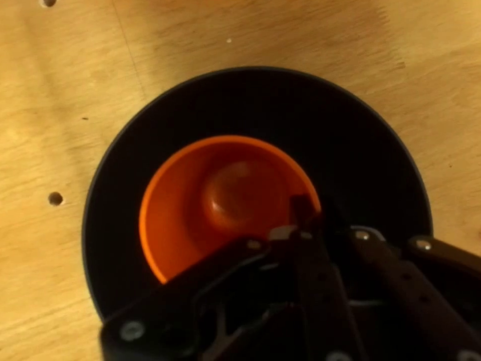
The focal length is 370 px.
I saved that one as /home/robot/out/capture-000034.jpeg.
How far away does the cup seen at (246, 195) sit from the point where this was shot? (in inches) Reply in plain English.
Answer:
Its depth is about 8.3 inches.
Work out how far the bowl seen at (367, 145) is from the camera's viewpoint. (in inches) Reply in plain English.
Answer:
Roughly 7.2 inches from the viewpoint.
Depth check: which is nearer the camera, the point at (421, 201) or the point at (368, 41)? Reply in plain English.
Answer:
The point at (421, 201) is in front.
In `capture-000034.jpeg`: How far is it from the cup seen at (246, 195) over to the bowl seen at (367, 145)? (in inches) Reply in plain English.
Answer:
It's about 2.8 inches.
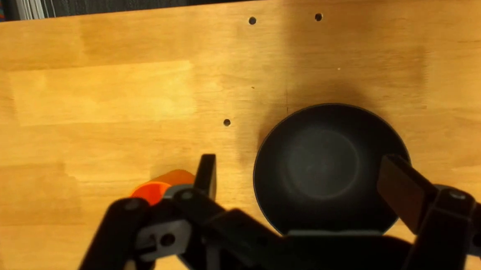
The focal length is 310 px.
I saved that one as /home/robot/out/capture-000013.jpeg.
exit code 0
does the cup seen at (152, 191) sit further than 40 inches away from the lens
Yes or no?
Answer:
No.
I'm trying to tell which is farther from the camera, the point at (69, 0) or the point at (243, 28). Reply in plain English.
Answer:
The point at (69, 0), it's more distant.
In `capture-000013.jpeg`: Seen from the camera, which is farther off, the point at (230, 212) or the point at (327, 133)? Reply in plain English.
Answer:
The point at (327, 133) is further.
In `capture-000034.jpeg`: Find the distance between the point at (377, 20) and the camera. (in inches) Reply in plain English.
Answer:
Its depth is about 9.5 inches.
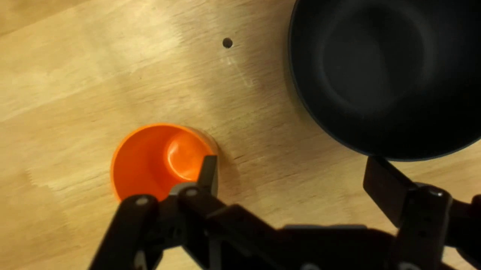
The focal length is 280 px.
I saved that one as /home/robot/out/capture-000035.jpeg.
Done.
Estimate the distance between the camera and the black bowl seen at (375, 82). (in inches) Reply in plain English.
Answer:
It's 10.0 inches away.
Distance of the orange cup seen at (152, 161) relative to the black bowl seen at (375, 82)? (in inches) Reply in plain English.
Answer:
Just about 8.5 inches.
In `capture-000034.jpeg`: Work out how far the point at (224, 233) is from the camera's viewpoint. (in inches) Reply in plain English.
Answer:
About 8.4 inches from the camera.
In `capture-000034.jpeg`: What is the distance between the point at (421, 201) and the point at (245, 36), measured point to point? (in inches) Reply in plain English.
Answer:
About 6.0 inches, straight-line.
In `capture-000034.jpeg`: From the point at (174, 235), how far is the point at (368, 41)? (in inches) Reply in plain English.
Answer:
It's about 7.0 inches.
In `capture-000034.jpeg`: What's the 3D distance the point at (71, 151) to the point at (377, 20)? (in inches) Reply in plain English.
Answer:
Somewhere around 8.7 inches.
